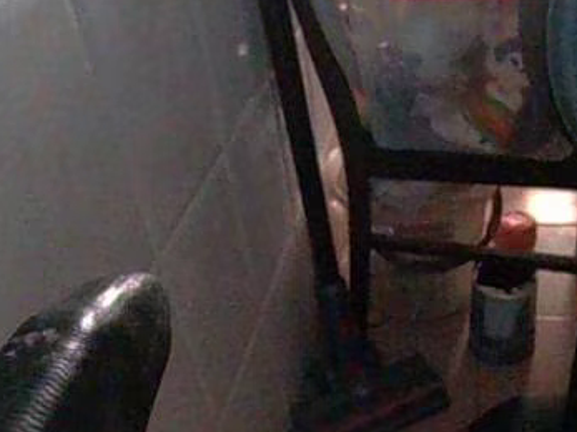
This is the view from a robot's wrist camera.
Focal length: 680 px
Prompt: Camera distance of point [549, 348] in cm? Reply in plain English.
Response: Estimated at 94 cm.

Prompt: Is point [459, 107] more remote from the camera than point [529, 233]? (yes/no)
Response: No.

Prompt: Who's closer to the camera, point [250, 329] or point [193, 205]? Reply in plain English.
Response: Point [193, 205] is nearer the lens.

